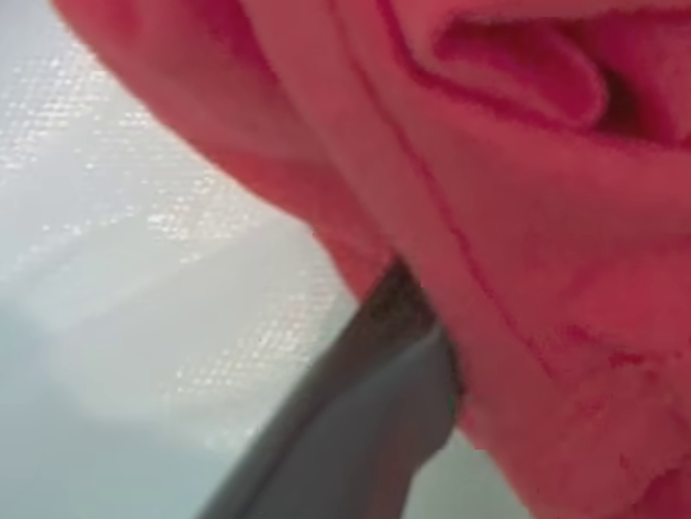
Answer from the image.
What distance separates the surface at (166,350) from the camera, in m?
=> Approximately 0.159m.
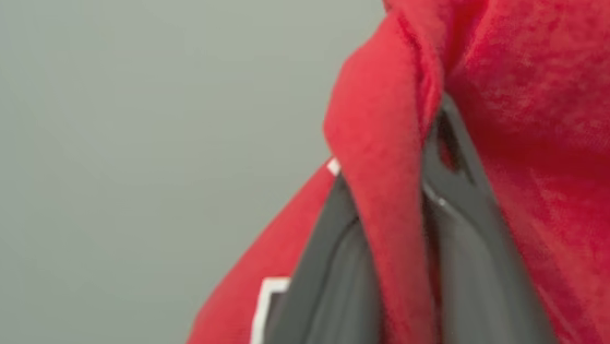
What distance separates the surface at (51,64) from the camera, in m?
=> Approximately 0.434m.
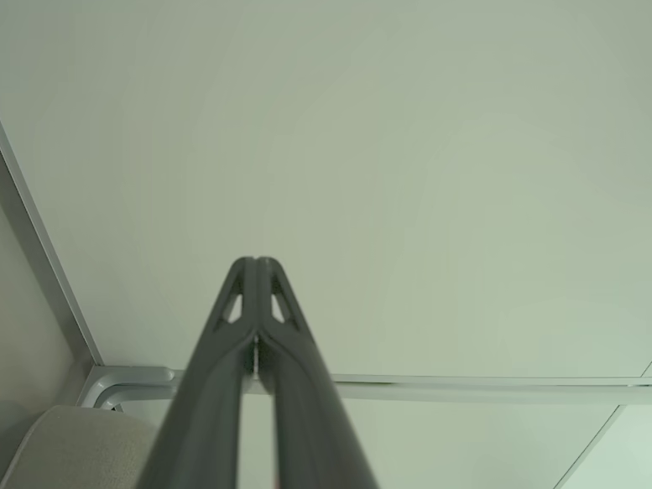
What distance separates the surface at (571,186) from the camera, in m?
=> Approximately 0.629m.
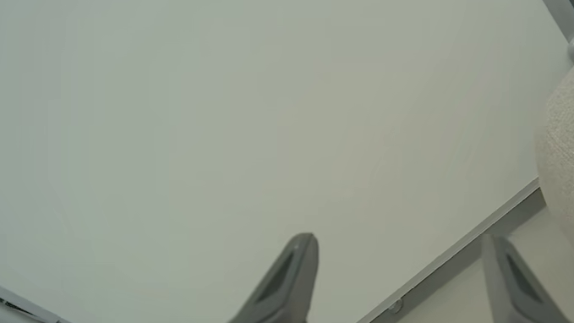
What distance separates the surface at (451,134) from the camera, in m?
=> Approximately 0.642m.
